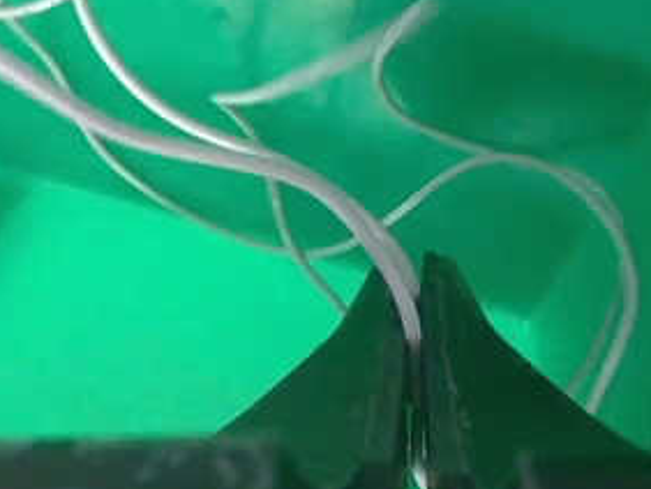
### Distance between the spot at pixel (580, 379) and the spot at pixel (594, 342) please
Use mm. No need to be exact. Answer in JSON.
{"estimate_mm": 8}

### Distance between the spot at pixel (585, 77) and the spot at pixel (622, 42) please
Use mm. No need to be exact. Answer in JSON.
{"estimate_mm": 80}

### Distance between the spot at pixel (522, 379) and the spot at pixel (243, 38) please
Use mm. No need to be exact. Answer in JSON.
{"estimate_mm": 93}

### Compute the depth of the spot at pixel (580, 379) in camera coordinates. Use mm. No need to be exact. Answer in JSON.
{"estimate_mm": 167}

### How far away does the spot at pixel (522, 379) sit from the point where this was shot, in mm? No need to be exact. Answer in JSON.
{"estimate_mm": 92}

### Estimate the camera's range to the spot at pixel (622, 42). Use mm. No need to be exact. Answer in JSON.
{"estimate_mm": 79}

